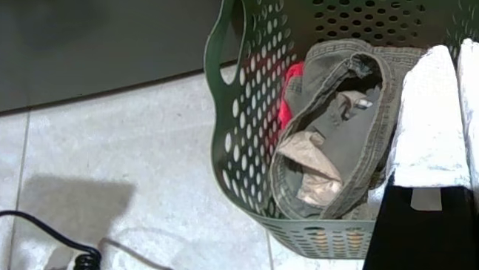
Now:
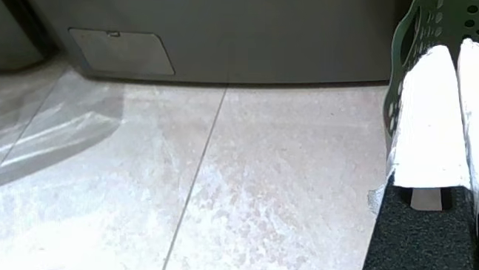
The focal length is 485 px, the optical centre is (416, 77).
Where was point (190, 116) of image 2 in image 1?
out of view
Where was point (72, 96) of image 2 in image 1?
out of view
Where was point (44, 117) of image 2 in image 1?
out of view
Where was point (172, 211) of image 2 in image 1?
out of view
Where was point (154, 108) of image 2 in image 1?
out of view
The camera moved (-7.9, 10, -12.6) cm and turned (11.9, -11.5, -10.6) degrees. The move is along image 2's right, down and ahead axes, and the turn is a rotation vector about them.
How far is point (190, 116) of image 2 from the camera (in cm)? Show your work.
Match in image 1: out of view, so can't triangulate
Estimated depth ≈ 92.0 cm
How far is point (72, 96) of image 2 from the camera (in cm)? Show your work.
Match in image 1: out of view, so can't triangulate
Estimated depth ≈ 92.8 cm
